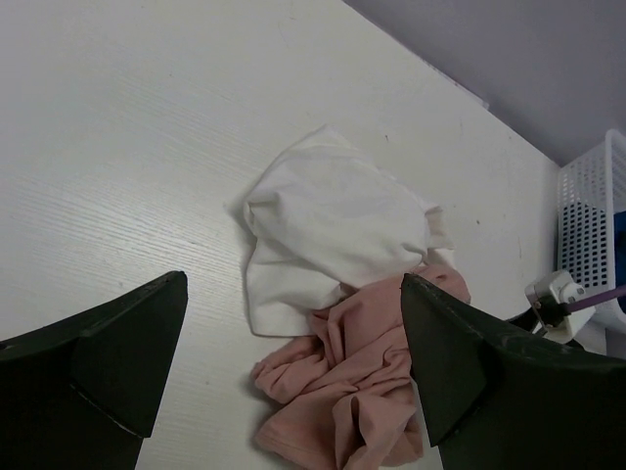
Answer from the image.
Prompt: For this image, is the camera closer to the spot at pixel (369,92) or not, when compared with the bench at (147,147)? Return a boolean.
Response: False

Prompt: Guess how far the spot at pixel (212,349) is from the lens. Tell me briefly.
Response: Depth: 36.2 cm.

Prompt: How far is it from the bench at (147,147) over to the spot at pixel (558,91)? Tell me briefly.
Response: Estimated: 64.9 cm.

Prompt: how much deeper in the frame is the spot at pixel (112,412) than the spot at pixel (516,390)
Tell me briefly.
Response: by 2.9 cm

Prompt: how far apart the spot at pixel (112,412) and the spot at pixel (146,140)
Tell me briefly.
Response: roughly 32.4 cm

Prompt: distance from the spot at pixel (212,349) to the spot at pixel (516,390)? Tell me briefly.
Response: Approximately 33.0 cm.

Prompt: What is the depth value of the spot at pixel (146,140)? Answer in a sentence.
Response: It's 36.8 cm away.

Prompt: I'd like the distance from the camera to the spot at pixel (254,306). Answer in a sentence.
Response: I'd estimate 37.7 cm.

